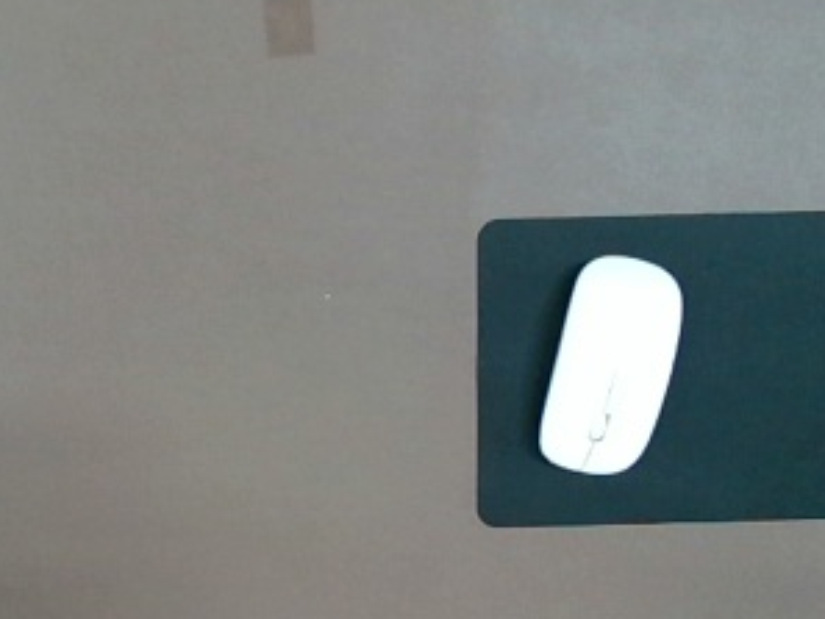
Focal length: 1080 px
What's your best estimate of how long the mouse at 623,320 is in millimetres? About 114 millimetres
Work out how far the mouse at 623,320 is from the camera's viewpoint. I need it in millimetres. About 548 millimetres
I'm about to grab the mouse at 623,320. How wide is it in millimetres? About 59 millimetres
